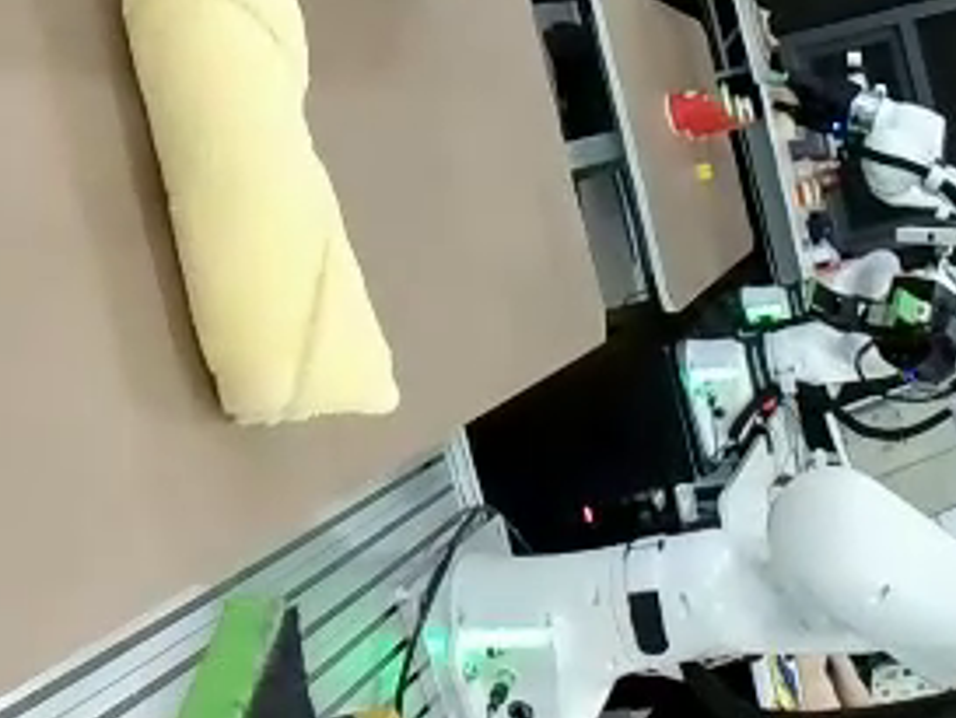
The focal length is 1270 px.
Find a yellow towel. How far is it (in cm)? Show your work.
Location: (218, 54)
Opposite edges: (170, 205), (319, 165)
Span in the image = sqrt((319 - 170)**2 + (205 - 165)**2) = 154 px
Real span ~ 6.7 cm
Depth = focal length * real span / span in the image = 1270 * 6.7 / 154 = 55.3 cm
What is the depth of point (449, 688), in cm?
98.6
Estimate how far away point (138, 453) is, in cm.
47.3
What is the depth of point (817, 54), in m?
4.82
